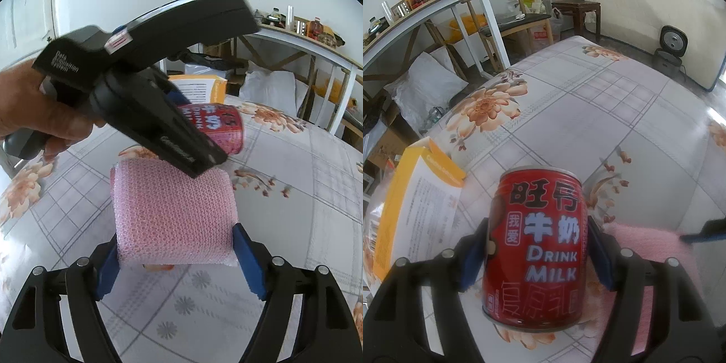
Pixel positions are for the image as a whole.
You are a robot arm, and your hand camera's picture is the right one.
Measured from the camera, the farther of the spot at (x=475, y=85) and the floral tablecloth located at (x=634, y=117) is the spot at (x=475, y=85).
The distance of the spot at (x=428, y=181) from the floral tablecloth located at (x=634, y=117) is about 23.4 centimeters.
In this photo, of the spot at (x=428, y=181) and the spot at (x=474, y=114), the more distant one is the spot at (x=474, y=114).
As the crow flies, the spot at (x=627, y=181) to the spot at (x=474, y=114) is 21.8 centimeters.
